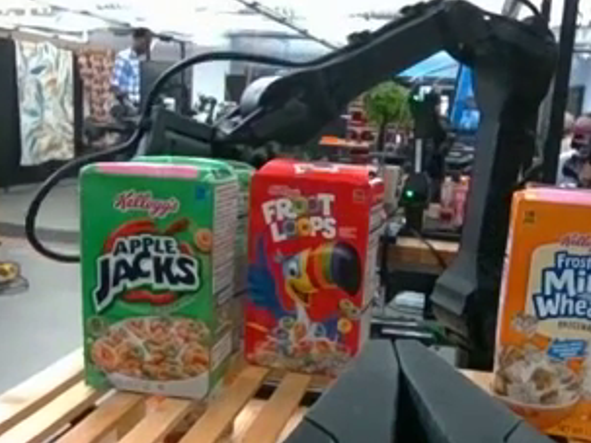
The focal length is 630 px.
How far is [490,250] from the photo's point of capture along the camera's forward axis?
63.9cm

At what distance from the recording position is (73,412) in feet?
1.086

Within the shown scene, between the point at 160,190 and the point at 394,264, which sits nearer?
the point at 160,190

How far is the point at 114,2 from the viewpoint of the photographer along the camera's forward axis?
17.077 ft

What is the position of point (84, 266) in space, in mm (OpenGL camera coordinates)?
(-112, -24, -346)

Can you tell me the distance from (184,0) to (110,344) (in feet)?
16.929

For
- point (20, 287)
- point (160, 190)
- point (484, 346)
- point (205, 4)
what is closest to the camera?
point (160, 190)

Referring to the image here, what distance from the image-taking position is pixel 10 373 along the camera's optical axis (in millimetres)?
2749

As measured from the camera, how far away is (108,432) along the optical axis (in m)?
0.314

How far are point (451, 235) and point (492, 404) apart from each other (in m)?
1.807

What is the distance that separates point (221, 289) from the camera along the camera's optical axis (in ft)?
1.153

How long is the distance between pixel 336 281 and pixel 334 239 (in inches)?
1.01

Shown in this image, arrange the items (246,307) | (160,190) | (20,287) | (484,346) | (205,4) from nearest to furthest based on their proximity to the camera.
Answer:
(160,190)
(246,307)
(484,346)
(20,287)
(205,4)

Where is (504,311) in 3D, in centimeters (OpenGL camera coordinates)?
(10.7, -4.6, -31.3)

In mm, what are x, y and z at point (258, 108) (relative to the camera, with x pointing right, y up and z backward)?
(-29, 91, -525)

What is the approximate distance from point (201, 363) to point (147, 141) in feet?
0.751

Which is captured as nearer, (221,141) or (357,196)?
(357,196)

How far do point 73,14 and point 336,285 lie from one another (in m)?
5.509

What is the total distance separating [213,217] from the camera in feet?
1.083

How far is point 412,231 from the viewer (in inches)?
71.36

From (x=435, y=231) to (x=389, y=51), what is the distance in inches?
52.98

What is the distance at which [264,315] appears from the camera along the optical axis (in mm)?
390

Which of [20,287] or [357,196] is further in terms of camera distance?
[20,287]
